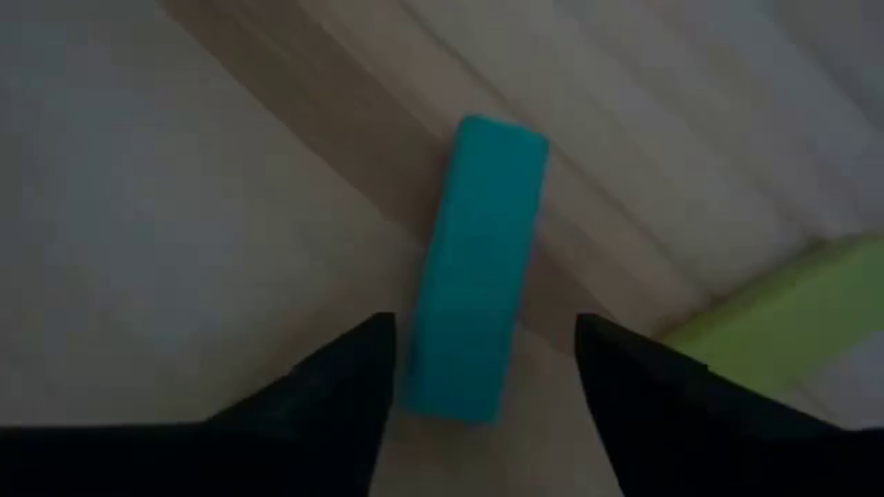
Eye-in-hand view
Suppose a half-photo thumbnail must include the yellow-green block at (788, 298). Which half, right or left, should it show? right
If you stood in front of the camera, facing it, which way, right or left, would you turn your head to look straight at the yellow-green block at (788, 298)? left
